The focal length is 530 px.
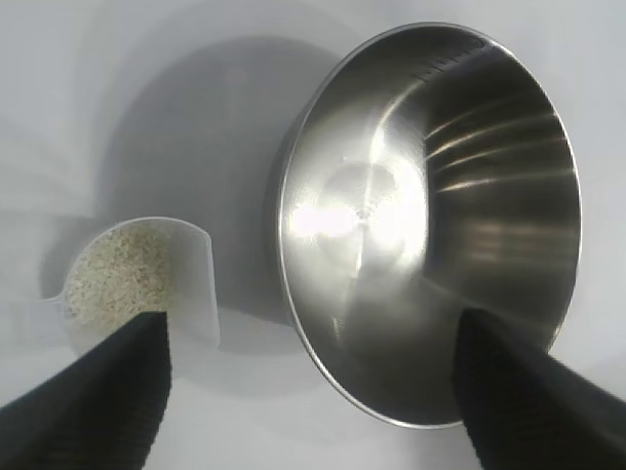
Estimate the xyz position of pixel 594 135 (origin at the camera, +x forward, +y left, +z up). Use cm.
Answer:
(47.2, -25.1, 8.8)

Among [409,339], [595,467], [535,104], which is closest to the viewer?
[595,467]

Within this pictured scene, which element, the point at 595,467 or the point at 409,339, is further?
the point at 409,339

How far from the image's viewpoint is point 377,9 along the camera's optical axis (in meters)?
0.38

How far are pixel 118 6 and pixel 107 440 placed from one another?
0.897ft

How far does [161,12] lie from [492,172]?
222 millimetres

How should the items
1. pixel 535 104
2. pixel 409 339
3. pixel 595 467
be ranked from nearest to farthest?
pixel 595 467
pixel 535 104
pixel 409 339

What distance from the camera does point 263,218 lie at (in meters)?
0.33

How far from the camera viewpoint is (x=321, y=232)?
36.0cm

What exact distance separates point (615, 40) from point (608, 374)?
0.30m

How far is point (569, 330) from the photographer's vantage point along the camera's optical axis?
0.46 m

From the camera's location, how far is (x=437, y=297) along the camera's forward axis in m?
0.38

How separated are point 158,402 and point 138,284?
0.666 feet

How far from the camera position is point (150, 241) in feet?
1.01

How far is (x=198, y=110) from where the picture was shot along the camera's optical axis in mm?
321

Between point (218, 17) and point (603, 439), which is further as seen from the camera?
point (218, 17)

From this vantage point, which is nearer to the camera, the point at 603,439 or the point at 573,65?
the point at 603,439

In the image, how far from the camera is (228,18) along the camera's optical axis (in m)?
0.33

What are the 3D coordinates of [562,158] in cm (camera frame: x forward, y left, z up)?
(29.3, -13.8, 4.2)

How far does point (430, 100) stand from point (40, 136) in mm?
221

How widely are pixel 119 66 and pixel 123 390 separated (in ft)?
0.81

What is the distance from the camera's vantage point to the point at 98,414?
0.286ft

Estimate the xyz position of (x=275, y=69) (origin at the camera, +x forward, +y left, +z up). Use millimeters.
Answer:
(344, 24, 108)
